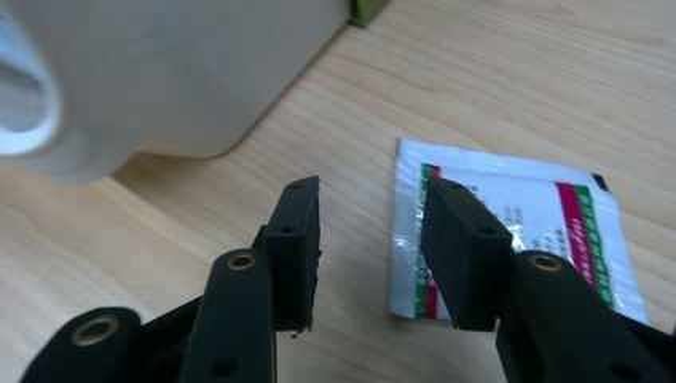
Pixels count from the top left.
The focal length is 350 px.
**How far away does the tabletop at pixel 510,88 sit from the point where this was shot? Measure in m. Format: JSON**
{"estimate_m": 0.163}

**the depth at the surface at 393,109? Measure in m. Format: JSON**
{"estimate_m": 0.156}

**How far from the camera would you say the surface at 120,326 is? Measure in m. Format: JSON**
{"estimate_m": 0.055}

